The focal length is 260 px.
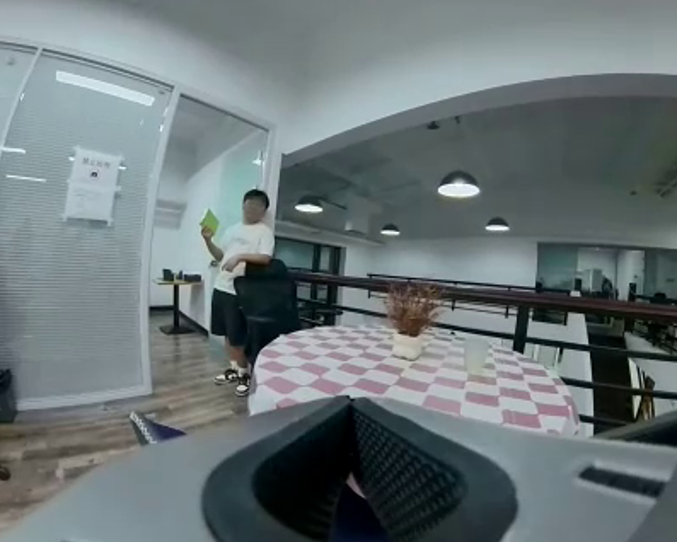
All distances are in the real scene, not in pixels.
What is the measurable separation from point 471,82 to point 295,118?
1793 millimetres

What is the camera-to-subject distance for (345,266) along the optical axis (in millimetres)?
6858

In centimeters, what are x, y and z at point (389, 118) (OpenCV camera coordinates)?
(36.9, -113.0, 172.1)

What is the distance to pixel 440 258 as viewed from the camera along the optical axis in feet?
21.71

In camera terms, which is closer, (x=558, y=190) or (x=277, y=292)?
(x=277, y=292)

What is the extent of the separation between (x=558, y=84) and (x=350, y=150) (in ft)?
13.36

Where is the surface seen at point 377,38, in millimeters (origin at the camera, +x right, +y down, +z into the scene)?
(324, -2057, 1805)

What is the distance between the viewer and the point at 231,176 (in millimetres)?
2744

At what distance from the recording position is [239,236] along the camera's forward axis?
2094 mm

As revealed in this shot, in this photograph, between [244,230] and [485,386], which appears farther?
[244,230]

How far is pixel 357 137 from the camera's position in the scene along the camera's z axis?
204.5 cm

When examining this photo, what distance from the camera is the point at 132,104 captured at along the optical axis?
1418 mm

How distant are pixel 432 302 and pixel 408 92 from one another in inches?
62.86

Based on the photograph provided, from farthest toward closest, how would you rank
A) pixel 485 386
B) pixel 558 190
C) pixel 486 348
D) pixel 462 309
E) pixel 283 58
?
pixel 462 309, pixel 558 190, pixel 283 58, pixel 486 348, pixel 485 386

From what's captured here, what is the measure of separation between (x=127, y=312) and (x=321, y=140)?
2.09m

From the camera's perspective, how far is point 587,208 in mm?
4155

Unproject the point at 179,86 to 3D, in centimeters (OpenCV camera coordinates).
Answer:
(-128.0, -148.0, 163.3)

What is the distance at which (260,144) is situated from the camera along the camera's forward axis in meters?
2.41

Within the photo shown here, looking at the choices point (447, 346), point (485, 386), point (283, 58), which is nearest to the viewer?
point (485, 386)

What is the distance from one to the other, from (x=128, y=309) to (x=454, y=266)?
6703 mm

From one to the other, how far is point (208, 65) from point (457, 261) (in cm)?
649.8

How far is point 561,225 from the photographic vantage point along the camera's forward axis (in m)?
4.56

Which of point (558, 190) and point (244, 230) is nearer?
point (244, 230)
